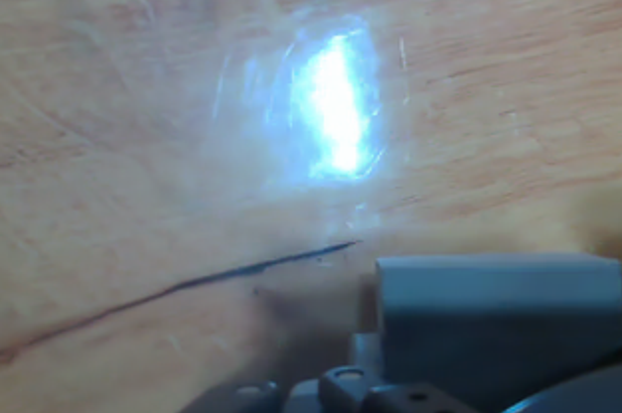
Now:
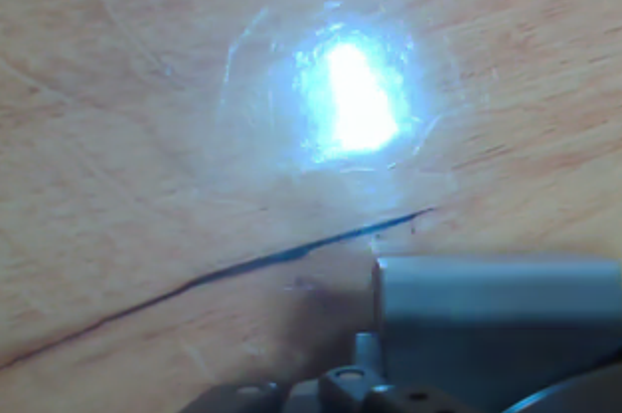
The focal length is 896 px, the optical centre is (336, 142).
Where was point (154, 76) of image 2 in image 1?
[154, 128]
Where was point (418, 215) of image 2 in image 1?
[349, 245]
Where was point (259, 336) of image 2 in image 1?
[224, 330]
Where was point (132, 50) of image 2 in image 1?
[138, 107]
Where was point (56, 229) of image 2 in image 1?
[73, 241]
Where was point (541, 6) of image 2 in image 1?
[451, 91]
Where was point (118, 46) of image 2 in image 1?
[127, 103]
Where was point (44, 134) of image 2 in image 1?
[68, 167]
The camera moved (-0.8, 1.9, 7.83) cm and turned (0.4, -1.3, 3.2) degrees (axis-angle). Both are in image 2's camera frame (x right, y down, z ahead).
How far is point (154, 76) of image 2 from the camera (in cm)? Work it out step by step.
In image 1: (154, 128)
Lens distortion: small
Corrected for the turn = (154, 128) rotated by (-0.4, 1.3, -3.2) degrees = (175, 144)
Parallax in y = 144 - 76 = 68 px
Pixels from centre = 144 - 142 = 2 px
Depth = (focal length × move down - pixels from centre × move ahead) / parallax = (896 × 1.9 - 2 × 7.83) / 68 = (1702.4 - 15.66) / 68 = 1686.74 / 68 = 24.8 cm
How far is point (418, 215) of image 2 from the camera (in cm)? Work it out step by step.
In image 1: (349, 245)
Lens distortion: small
Corrected for the turn = (349, 245) rotated by (-0.4, 1.3, -3.2) degrees = (375, 250)
Parallax in x = 375 - 418 = -43 px
Pixels from centre = 375 - 336 = 39 px
Depth = (focal length × move right - pixels from centre × move ahead) / parallax = (896 × (-0.8) - 39 × 7.83) / (-43) = (-716.8 - 305.37) / (-43) = -1022.17 / (-43) = 23.8 cm
